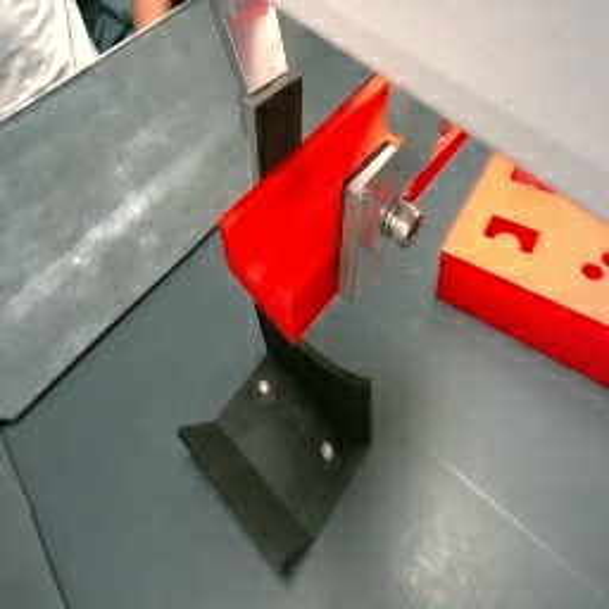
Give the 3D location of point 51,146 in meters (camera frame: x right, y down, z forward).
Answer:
(-0.283, -0.136, 0.421)

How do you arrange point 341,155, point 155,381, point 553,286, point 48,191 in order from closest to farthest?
point 341,155 < point 553,286 < point 155,381 < point 48,191

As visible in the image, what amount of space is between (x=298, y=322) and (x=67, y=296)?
1.226 ft

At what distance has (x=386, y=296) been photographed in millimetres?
388

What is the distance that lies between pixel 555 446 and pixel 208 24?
550 mm

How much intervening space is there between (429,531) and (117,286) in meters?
0.372

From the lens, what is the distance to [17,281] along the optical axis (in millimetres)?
393

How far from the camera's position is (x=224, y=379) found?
0.367 meters

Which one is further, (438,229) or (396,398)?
(438,229)

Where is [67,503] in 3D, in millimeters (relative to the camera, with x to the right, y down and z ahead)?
(-206, 133, 329)

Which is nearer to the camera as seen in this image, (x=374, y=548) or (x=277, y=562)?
(x=277, y=562)

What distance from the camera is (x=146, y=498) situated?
318 mm

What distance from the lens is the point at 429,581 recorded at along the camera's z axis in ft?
0.837

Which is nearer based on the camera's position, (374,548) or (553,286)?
(374,548)

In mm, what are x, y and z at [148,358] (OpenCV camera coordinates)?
(-160, 43, 397)

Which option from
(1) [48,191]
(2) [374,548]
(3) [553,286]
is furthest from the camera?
(1) [48,191]

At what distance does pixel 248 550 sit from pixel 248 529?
0.040 feet

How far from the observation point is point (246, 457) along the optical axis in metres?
0.314

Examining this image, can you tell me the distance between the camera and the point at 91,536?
31.0 cm

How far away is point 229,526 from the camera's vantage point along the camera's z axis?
295 millimetres

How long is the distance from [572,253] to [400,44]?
1.059 ft

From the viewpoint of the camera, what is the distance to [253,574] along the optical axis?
0.275m

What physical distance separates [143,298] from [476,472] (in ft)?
1.231
